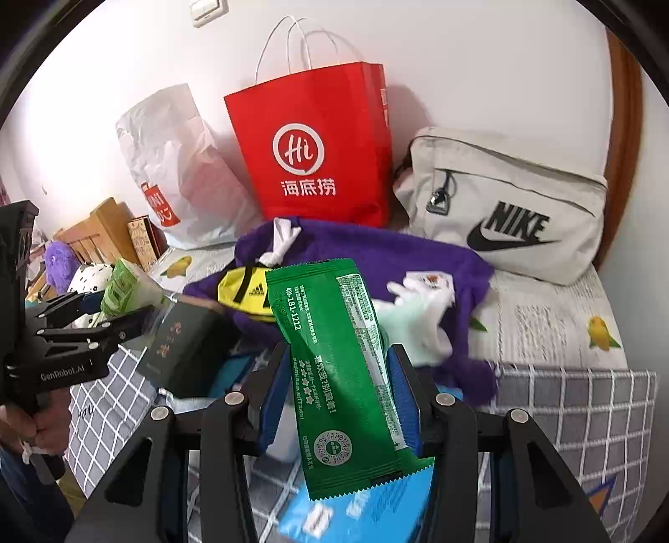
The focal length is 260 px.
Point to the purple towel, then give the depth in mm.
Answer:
(418, 259), 345 mm

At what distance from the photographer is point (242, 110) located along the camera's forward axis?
31.1cm

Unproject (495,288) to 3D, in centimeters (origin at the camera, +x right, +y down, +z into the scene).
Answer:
(20.9, 0.6, 30.0)

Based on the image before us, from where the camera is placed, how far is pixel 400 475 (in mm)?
85

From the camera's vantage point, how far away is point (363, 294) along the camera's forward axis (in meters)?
0.140

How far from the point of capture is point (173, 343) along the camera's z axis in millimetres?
238

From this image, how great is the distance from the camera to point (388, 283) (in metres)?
0.315

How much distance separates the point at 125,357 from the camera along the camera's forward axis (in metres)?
0.302

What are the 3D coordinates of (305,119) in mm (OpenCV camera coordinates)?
(-47, -226, 300)

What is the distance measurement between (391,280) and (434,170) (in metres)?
0.167

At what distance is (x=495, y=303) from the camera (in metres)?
0.286

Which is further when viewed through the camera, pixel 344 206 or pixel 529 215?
pixel 344 206

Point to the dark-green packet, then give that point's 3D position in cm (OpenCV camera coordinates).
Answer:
(339, 368), at (0.0, 3.9, 11.5)

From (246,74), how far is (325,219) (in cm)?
34.8

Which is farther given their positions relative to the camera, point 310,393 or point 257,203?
point 257,203

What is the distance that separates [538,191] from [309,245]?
359 mm

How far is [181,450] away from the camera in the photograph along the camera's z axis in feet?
0.188

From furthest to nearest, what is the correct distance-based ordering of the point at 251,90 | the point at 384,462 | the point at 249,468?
1. the point at 251,90
2. the point at 249,468
3. the point at 384,462

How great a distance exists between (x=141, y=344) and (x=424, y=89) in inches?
19.74

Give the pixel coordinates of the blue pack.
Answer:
(368, 506)
